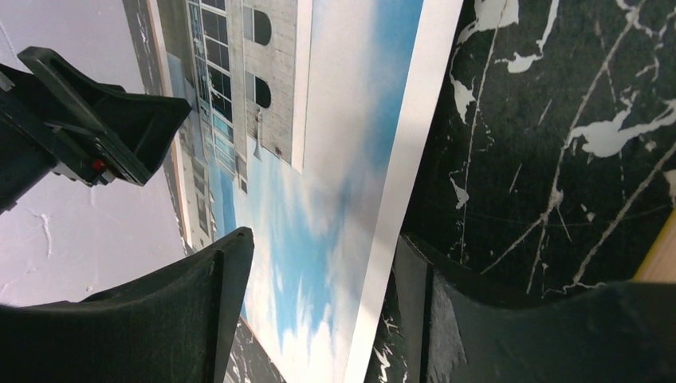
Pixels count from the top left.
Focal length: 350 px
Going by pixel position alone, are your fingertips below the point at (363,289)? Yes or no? No.
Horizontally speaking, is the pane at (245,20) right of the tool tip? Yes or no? No.
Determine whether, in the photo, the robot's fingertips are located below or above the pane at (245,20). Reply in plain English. In the photo, the robot's fingertips are below the pane at (245,20).
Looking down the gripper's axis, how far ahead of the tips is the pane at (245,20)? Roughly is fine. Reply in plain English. The axial distance from the jaws to the pane at (245,20) is 5 inches.
